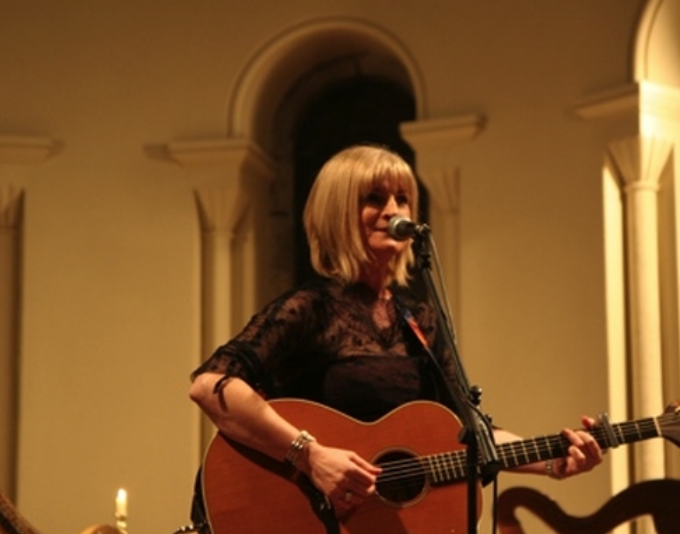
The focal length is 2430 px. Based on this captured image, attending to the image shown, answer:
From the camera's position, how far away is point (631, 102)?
34.2 feet

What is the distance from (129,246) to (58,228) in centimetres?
36

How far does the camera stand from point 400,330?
576 centimetres

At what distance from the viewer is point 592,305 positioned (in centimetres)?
1051

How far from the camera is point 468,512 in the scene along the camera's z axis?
16.9 ft

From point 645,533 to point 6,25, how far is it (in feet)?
13.3

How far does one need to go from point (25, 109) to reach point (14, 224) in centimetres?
56

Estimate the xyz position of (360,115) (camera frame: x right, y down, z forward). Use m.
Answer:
(0.10, -0.78, 12.52)

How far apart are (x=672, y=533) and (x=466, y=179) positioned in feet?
12.5

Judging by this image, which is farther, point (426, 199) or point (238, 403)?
point (426, 199)

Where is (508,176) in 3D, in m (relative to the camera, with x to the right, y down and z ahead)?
(0.76, -0.41, 10.97)

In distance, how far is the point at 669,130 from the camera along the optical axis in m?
10.6

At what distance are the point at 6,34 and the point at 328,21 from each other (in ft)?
5.14

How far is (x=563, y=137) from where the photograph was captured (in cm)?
1082

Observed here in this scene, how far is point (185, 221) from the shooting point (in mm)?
11650

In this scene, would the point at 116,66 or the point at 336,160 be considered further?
the point at 116,66

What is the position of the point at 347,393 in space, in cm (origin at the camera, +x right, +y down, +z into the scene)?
(2, 29, 564)

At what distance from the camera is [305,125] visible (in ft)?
41.4

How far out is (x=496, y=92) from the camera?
438 inches

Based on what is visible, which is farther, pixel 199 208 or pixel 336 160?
pixel 199 208

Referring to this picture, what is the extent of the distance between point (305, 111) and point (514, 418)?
8.56ft
